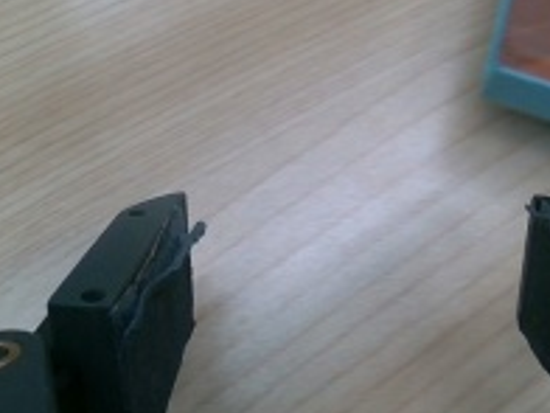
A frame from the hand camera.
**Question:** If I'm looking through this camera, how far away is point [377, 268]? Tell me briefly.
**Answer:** The z-distance from the camera to point [377, 268] is 12.1 centimeters.

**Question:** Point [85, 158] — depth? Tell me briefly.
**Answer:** Point [85, 158] is at a depth of 12.9 centimeters.

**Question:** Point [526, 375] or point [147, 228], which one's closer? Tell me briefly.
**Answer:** In the depth comparison of point [147, 228] and point [526, 375], the closer one is point [147, 228].

